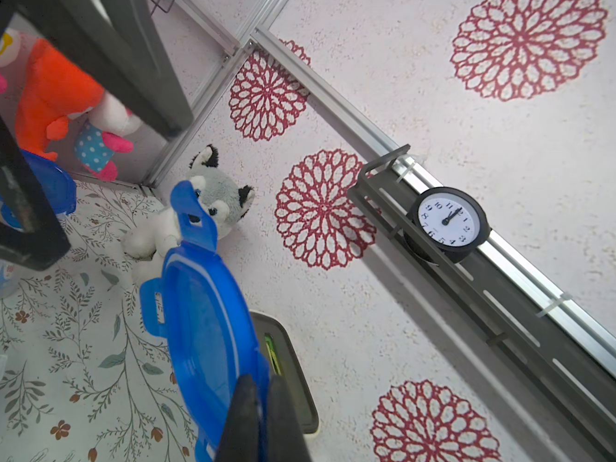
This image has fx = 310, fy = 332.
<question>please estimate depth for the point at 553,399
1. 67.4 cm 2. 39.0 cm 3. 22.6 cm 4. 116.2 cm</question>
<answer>2</answer>
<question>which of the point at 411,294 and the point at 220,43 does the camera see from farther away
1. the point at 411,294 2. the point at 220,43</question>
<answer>2</answer>
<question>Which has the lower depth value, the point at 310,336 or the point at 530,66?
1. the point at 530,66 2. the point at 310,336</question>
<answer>1</answer>
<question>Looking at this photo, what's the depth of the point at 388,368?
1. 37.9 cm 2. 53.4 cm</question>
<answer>2</answer>
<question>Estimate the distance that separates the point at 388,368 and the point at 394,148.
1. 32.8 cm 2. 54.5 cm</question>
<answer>1</answer>
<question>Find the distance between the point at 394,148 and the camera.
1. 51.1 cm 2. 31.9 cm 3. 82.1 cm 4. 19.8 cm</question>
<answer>1</answer>
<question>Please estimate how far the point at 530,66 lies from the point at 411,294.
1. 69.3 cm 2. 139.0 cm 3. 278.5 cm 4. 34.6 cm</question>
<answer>4</answer>
